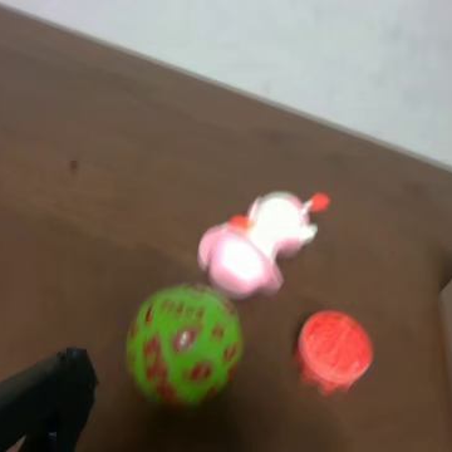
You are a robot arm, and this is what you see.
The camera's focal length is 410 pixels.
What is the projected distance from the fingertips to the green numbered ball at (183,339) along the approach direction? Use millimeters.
92 mm
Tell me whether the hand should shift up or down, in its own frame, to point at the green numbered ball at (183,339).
Down
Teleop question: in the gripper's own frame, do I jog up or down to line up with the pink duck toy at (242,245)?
Down
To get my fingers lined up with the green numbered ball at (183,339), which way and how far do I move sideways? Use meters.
Left 0.049 m
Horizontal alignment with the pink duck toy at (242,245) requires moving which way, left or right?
Left
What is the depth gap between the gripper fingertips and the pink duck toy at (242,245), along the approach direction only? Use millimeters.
187 mm
